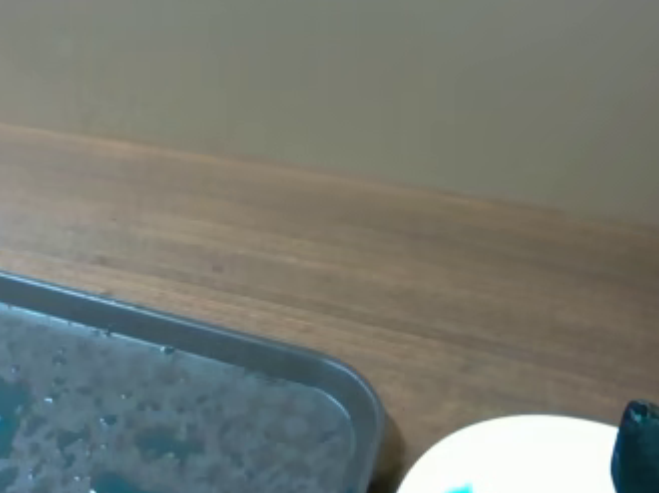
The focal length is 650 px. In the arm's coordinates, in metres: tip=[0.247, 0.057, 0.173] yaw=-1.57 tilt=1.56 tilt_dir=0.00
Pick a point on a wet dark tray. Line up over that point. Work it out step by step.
Wet dark tray: pixel (185, 433)
Going straight down, the gripper lands: below the picture
Offset right in the picture ~ -0.051 m
Offset up in the picture ~ 0.174 m
Picture right, in the arm's axes = (cos(yaw), sin(yaw)) = (cos(-1.57), sin(-1.57)) = (0.001, -1.000)
Picture up, in the arm's axes = (-sin(yaw), cos(yaw)) = (1.000, 0.001)
Move = offset right * picture right + offset up * picture up = -0.051 * (0.001, -1.000) + 0.174 * (1.000, 0.001) = (0.174, 0.051) m
New position = tip + move = (0.247, 0.057) + (0.174, 0.051) = (0.421, 0.108) m
Length of the move = sqrt(0.174**2 + 0.051**2) = 0.181 m
Lined up already (within 0.02 m)? 0.181 >= 0.02, so no
